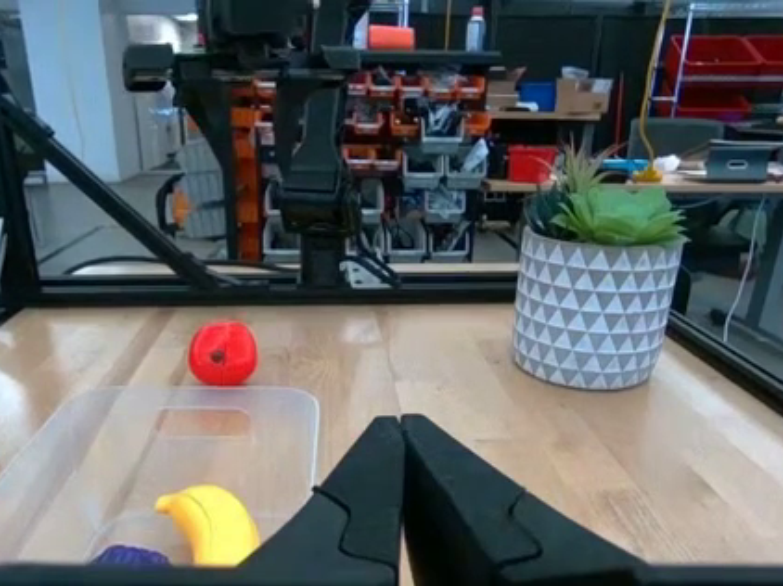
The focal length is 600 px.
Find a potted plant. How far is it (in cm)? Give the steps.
Pixel: (602, 234)
Endpoints: (584, 388), (609, 186)
Size in the image = √((609 - 584)² + (388 - 186)²) = 204 px
Physical size ≈ 16.8 cm
Distance from the camera = focal length × physical size / size in the image = 600 × 16.8 / 204 = 49.4 cm
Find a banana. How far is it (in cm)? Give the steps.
Pixel: (210, 516)
Endpoints: (187, 538), (239, 501)
Size in the image = √((239 - 187)² + (538 - 501)²) = 64 px
Physical size ≈ 3.1 cm
Distance from the camera = focal length × physical size / size in the image = 600 × 3.1 / 64 = 29.1 cm
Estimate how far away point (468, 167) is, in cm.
211.2
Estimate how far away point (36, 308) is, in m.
0.70
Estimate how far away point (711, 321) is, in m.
2.78
